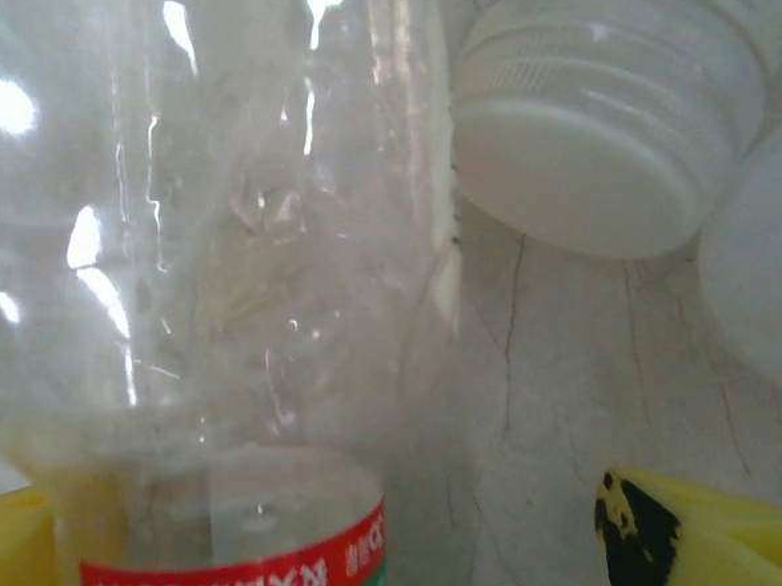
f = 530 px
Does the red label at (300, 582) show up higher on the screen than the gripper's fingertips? No.
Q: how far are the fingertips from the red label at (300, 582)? Around 3.9 cm.
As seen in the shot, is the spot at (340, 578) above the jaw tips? No.
